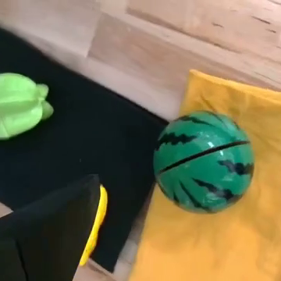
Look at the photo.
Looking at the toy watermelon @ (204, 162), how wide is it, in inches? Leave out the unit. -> 2.3
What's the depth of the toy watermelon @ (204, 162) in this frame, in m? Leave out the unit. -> 0.131
